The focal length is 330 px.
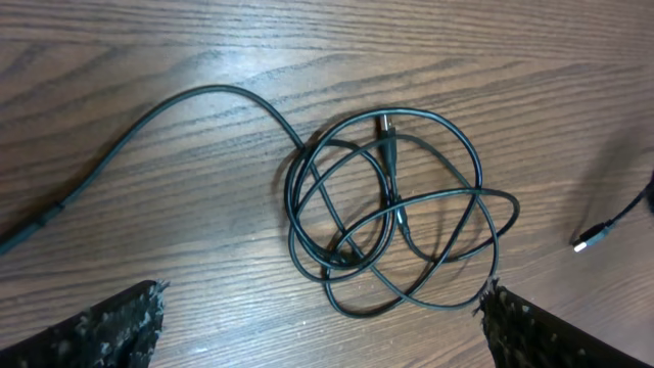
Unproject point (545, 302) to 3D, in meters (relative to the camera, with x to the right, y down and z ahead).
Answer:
(0.264, 0.142, 0.399)

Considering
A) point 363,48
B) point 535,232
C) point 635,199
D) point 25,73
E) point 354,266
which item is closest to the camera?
point 25,73

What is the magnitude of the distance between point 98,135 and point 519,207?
335 millimetres

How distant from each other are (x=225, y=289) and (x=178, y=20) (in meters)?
0.174

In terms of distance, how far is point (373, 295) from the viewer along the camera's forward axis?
11.38 inches

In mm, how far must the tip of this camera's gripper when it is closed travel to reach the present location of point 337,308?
189

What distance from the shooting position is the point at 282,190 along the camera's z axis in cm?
23.3

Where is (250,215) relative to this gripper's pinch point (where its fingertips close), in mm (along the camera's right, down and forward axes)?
(-52, -13, 133)

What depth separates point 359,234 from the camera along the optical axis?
26.7cm

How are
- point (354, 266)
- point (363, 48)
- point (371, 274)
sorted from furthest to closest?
1. point (371, 274)
2. point (354, 266)
3. point (363, 48)

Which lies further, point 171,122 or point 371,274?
point 371,274

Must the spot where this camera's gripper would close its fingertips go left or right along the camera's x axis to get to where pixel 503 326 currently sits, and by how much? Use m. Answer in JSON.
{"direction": "right", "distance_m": 0.047}

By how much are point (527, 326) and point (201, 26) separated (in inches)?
8.13

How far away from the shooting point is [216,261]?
22.6 centimetres

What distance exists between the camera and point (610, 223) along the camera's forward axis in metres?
0.368

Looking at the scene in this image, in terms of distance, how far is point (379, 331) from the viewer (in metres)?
0.302

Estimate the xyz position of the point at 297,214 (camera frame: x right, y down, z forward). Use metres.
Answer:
(-0.020, 0.019, 0.222)

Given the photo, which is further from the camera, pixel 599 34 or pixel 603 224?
pixel 603 224

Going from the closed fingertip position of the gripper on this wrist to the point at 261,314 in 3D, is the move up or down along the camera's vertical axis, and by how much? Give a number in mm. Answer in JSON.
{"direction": "down", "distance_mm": 64}

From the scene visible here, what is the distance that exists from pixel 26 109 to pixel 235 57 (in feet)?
0.364

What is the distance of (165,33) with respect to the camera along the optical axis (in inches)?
7.25

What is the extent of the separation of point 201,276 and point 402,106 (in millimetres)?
190

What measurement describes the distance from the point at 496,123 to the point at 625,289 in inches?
15.20

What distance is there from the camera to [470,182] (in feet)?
0.993

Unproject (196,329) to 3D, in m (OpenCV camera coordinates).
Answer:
(-0.093, 0.102, 0.232)

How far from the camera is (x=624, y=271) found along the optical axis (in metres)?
0.459
